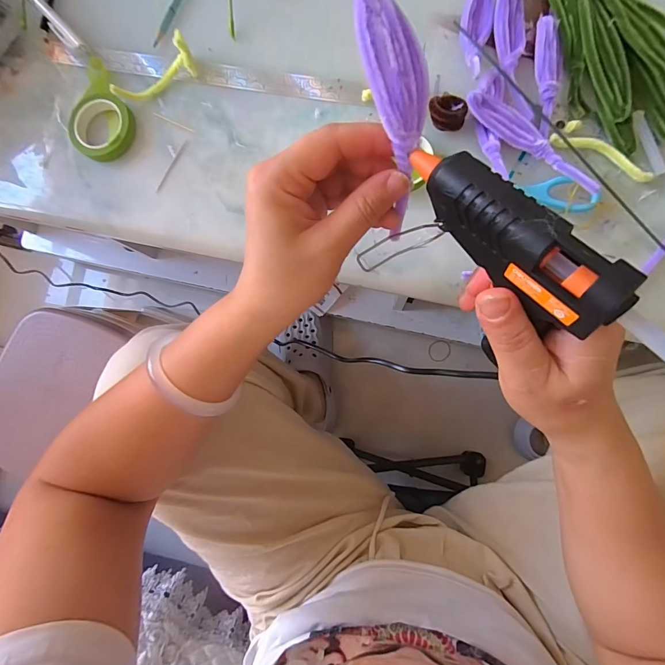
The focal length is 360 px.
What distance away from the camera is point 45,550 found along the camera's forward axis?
216 mm

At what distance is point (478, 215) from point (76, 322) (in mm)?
570

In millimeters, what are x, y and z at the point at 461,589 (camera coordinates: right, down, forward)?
(128, 254, 359)

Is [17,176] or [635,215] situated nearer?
[635,215]

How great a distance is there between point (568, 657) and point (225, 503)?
0.354 meters

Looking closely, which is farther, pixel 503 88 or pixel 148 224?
pixel 148 224

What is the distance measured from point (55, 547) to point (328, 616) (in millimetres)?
244

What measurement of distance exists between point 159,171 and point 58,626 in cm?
35.1

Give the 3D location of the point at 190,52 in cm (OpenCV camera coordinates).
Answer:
(-14.0, -27.7, 35.8)

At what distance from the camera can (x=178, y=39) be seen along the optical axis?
336mm

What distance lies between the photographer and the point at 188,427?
277 millimetres

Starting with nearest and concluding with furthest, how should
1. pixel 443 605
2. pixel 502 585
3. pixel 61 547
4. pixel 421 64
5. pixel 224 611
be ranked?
pixel 421 64 → pixel 61 547 → pixel 443 605 → pixel 502 585 → pixel 224 611

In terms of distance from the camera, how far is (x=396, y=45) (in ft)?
0.548

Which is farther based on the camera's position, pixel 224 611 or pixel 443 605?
pixel 224 611

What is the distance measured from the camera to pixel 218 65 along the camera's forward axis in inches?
14.17

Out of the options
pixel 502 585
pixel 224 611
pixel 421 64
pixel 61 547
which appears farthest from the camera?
pixel 224 611

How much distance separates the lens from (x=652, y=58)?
294mm

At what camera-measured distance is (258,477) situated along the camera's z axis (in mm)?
365

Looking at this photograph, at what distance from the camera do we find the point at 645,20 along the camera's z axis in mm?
297

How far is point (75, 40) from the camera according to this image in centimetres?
36.6

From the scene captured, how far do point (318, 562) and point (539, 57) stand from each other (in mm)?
518

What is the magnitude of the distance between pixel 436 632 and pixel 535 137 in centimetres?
41.7

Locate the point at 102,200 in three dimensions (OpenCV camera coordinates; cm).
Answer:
(-22.9, -13.1, 36.1)
